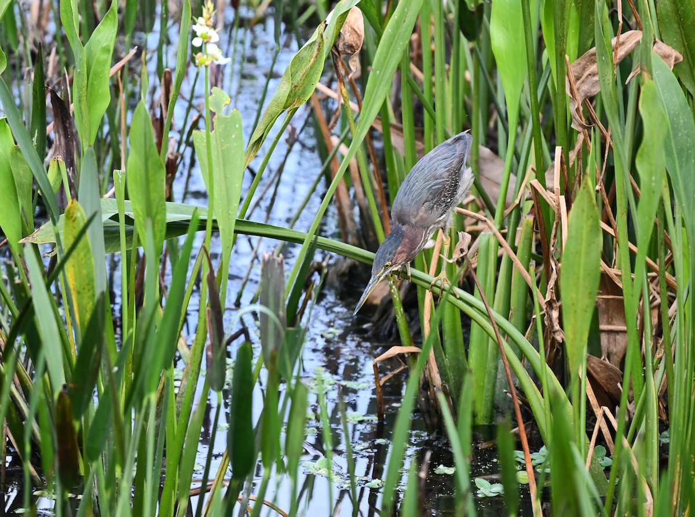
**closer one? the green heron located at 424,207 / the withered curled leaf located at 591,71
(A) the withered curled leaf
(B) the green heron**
(A)

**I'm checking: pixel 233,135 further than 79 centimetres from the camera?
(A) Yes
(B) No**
(A)

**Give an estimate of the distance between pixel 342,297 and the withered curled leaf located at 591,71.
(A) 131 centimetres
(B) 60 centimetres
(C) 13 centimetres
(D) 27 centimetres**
(A)

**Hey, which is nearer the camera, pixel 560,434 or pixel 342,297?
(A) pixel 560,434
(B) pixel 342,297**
(A)

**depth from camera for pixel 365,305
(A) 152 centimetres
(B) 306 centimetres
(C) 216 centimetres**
(B)

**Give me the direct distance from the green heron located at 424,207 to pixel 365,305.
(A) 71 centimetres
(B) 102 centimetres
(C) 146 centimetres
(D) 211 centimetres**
(A)

